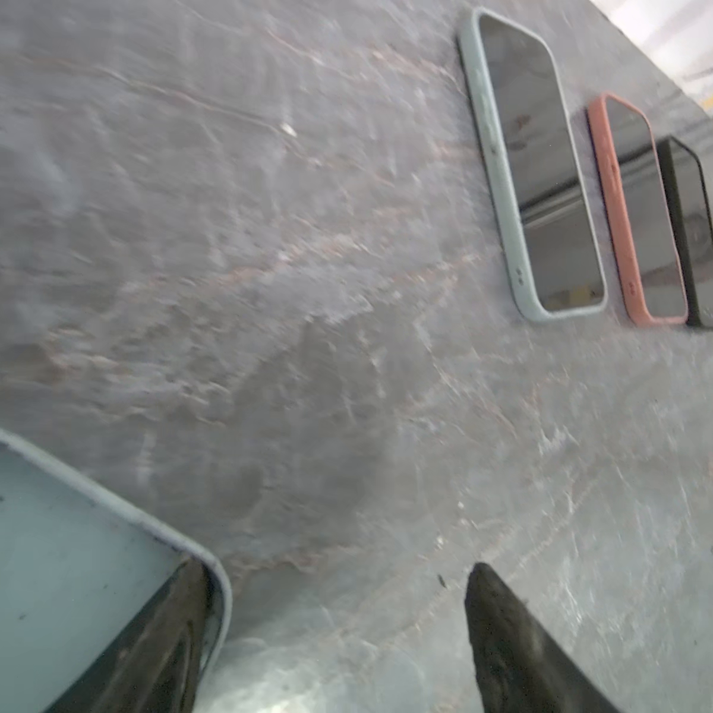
Query: Aligning with the pale phone case near (494, 152). Lateral correction? Vertical correction, in cm? Answer in a sentence.
Result: Shift 8.1 centimetres right and 8.2 centimetres up.
Query: Report the depth value at the pale phone case near (494, 152). Answer in cm. Tell me briefly.
Result: Approximately 19.3 centimetres.
